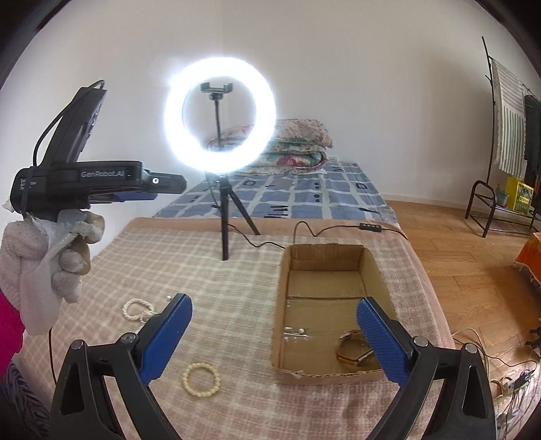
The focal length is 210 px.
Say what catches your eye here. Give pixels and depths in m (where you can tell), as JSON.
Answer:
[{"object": "cardboard box", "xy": [372, 267], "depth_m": 0.355}, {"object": "small pearl earring", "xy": [302, 330], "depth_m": 0.307}, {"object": "brown-strapped watch", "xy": [351, 352], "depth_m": 0.252}, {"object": "white pearl strand", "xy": [137, 309]}, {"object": "black tripod", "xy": [223, 216], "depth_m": 0.500}, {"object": "cream bead bracelet", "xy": [202, 378]}]

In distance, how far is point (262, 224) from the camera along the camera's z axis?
0.639m

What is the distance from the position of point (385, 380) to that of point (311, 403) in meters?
0.112

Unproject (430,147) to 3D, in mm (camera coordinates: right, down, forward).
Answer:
(1323, -729, 1247)

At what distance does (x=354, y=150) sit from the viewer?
1452mm

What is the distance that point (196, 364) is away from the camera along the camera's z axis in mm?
262

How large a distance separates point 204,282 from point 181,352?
0.570 feet

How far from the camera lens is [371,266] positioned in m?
0.358

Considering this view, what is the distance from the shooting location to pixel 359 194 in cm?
88.8

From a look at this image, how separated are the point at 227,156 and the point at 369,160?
4.679 feet

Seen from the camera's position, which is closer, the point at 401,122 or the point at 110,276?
the point at 110,276

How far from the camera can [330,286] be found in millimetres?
386

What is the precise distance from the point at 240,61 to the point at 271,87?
4.242 feet

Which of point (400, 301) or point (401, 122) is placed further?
point (401, 122)

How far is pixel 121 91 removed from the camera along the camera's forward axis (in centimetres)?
50.2

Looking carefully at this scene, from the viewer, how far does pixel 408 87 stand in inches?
41.33

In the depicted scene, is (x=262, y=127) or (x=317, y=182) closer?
(x=262, y=127)

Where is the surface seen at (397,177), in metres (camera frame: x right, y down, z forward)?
(1.054, -0.482, 1.475)
